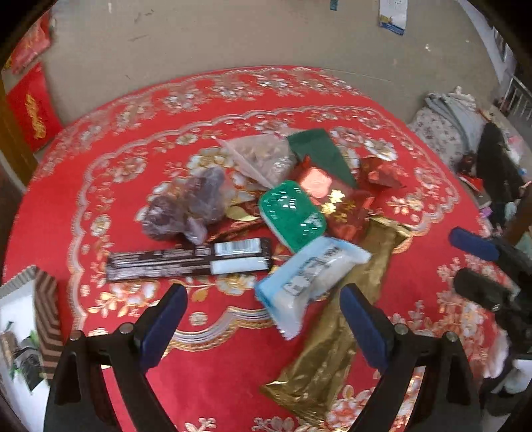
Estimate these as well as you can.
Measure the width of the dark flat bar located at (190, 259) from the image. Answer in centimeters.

2.0 cm

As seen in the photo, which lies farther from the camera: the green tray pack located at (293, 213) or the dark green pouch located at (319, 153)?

The dark green pouch

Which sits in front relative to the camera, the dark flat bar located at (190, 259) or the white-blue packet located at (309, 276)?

The white-blue packet

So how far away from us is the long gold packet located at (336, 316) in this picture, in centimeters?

12.0 cm

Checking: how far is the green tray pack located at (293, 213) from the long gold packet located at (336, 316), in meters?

0.084 m

